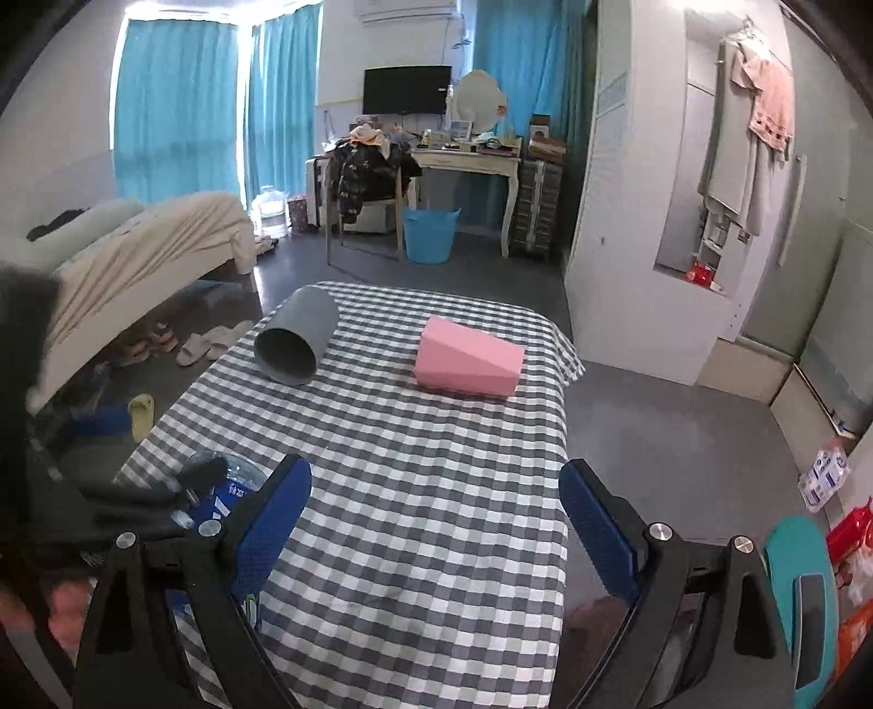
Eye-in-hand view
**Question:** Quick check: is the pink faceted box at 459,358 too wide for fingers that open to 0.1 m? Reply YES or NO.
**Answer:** NO

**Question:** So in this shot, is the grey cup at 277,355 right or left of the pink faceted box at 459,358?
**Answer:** left

